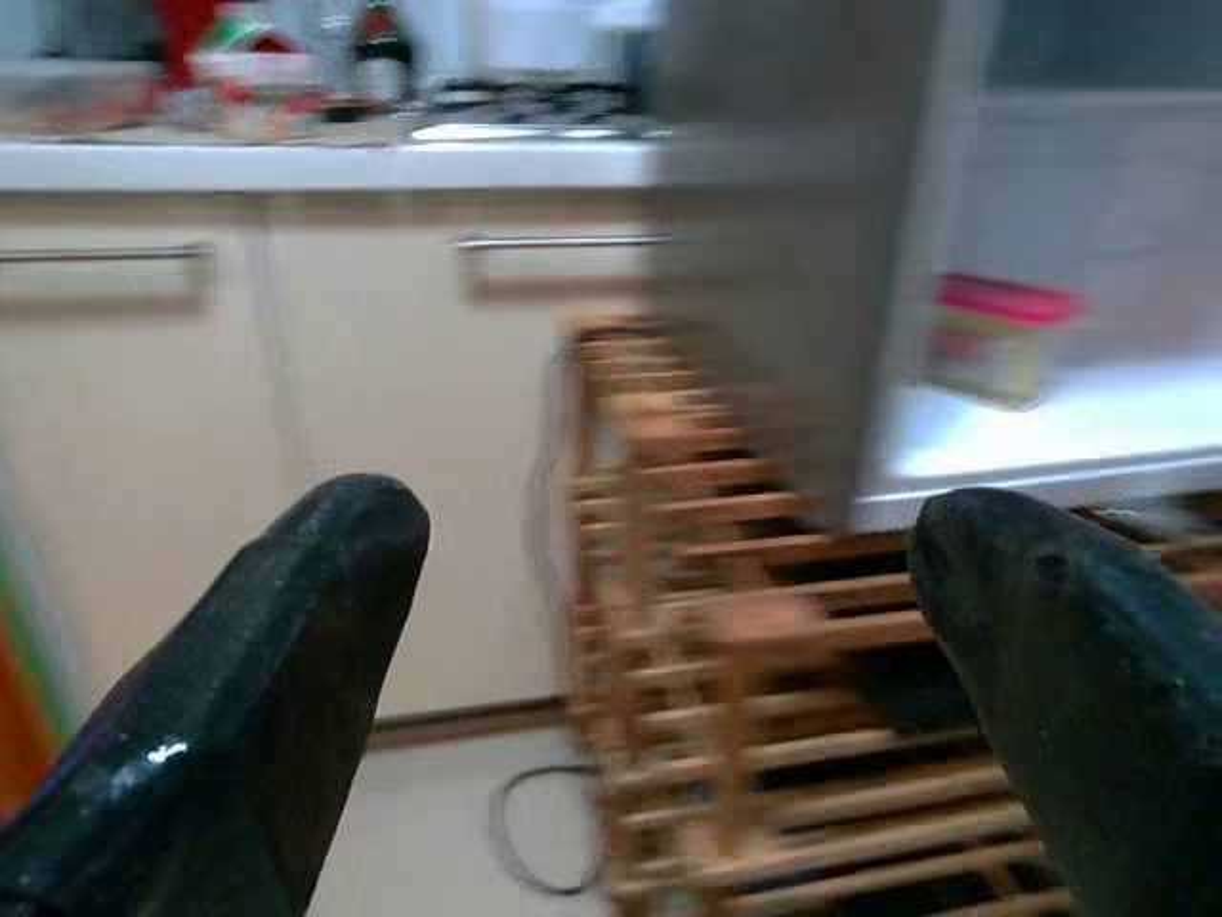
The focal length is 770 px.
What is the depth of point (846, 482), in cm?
43.3
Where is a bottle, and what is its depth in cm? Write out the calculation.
Position in the image: (384, 52)
Endpoints: (354, 55), (415, 55)
Size in pixels = 415 − 354 = 61 px
True size ≈ 8.0 cm
Depth = focal length × true size / size in pixels = 770 × 8.0 / 61 = 101.0 cm
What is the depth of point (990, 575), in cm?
8.4
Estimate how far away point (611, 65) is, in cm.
100.4
